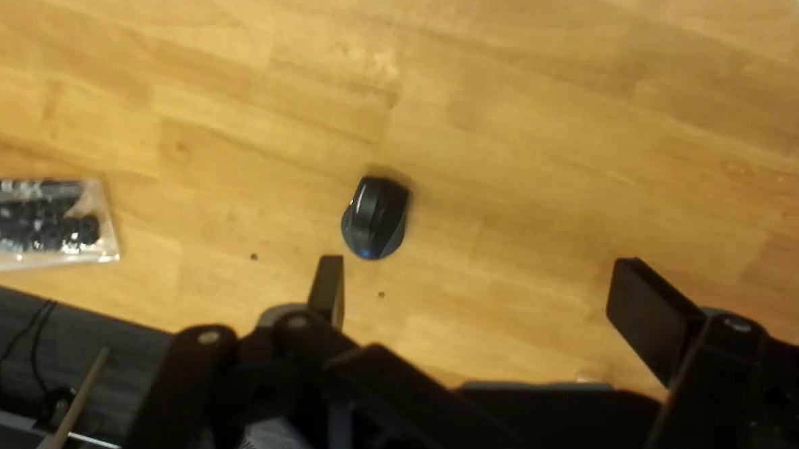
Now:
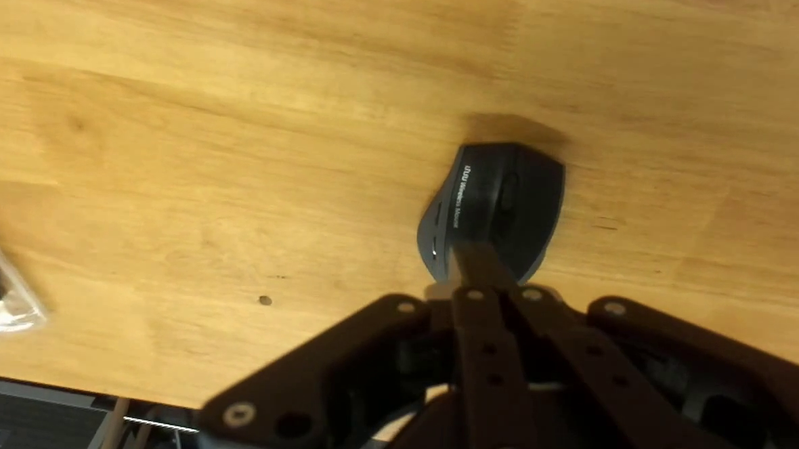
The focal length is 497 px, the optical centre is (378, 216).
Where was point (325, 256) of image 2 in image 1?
[292, 232]
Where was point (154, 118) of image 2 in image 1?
[220, 148]
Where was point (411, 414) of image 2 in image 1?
on the gripper
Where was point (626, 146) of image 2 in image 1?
[437, 186]
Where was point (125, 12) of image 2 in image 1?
[221, 100]
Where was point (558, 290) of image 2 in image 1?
[412, 263]
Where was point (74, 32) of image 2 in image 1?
[194, 105]
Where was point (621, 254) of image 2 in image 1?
[441, 243]
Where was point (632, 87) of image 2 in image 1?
[437, 160]
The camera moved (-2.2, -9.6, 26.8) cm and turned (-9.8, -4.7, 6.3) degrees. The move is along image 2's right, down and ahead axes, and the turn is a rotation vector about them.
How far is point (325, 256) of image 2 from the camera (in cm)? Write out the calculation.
Same point in image 1: (292, 232)
Lens distortion: small
Corrected for the turn = (292, 232) rotated by (9.8, 4.7, -6.3) degrees = (331, 154)
Shift in y = 154 - 256 = -102 px
Pixels from centre = 154 - 216 = -62 px
Depth = (focal length * move down - pixels from centre * move ahead) / shift = (497 * (-9.6) - (-62) * 26.8) / (-102) = (-4771.2 - (-1661.6)) / (-102) = -3109.6 / (-102) = 30.5 cm
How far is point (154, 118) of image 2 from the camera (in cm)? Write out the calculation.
Same point in image 1: (220, 148)
Lens distortion: small
Corrected for the turn = (220, 148) rotated by (9.8, 4.7, -6.3) degrees = (248, 77)
Shift in x = 248 - 154 = 94 px
Pixels from centre = 248 - 378 = -130 px
Depth = (focal length * move right - pixels from centre * move ahead) / shift = (497 * (-2.2) - (-130) * 26.8) / 94 = (-1093.4 - (-3484)) / 94 = 2390.6 / 94 = 25.4 cm
